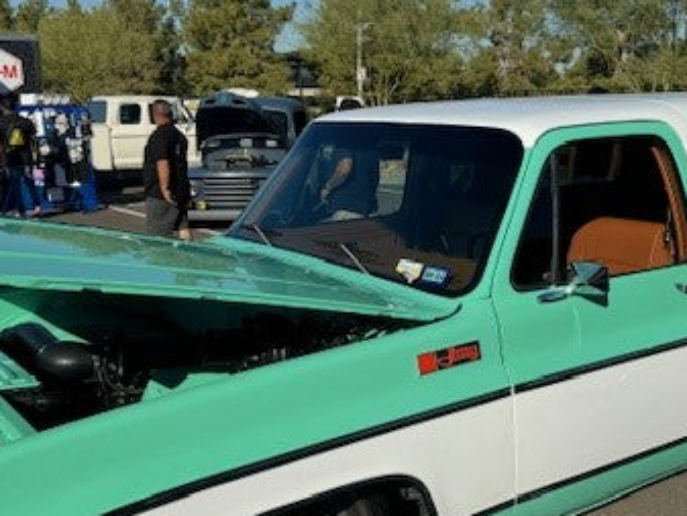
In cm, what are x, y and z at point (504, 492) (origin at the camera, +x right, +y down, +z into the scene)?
(53, 77, 301)

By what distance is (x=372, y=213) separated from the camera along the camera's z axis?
3763 mm

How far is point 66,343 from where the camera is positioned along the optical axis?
3189mm

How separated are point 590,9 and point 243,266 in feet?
155

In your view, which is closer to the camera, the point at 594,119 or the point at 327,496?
the point at 327,496

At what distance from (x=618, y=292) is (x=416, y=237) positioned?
2.51 ft

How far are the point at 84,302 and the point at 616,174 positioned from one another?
7.16 feet

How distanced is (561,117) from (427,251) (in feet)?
2.29

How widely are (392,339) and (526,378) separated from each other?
521 millimetres

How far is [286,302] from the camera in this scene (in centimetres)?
268

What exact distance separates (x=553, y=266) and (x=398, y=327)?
629 millimetres

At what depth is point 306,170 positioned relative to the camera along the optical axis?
4126mm

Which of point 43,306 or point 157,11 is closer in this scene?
point 43,306

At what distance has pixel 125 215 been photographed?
16.5 m

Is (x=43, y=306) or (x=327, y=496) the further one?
(x=43, y=306)

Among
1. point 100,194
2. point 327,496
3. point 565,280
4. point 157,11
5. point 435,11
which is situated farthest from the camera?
point 157,11

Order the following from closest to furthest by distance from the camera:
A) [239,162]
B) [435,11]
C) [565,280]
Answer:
1. [565,280]
2. [239,162]
3. [435,11]

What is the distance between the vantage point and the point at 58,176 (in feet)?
54.4

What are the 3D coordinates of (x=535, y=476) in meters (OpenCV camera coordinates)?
(0.65, 0.74, 3.08)

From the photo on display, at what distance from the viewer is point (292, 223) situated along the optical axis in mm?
3936

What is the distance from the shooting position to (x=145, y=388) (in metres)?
3.21

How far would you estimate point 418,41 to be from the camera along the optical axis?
43.3 metres

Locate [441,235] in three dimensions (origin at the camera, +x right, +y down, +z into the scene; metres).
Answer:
(0.35, -0.08, 3.36)
